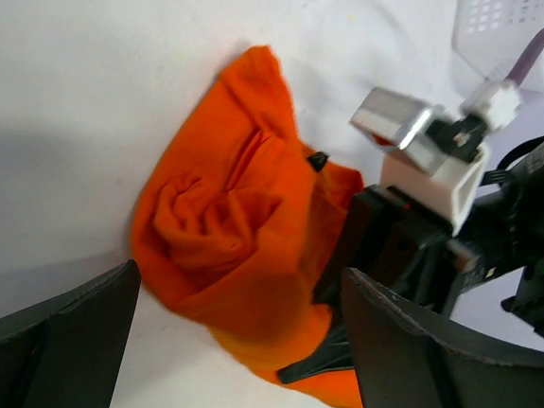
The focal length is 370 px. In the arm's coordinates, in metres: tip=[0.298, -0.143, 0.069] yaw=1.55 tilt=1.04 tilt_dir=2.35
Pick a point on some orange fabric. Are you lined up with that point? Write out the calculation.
Orange fabric: at (237, 221)
Where the gripper would land if it went straight down: (181, 256)
Gap right in the picture ≈ 0.024 m
Gap up in the picture ≈ 0.014 m
Picture right, in the arm's axes = (cos(yaw), sin(yaw)) = (cos(1.55), sin(1.55)) = (0.021, 1.000)
Picture up, in the arm's axes = (-sin(yaw), cos(yaw)) = (-1.000, 0.021)
Move = gap right × picture right + gap up × picture up = 0.024 × (0.021, 1.000) + 0.014 × (-1.000, 0.021) = (-0.013, 0.024) m
Goal = tip + move = (0.298, -0.143) + (-0.013, 0.024) = (0.285, -0.119) m
Distance to move = √((-0.013)² + 0.024²) = 0.027 m
Lined up (within 0.02 m)? 0.027 ≥ 0.02, so no
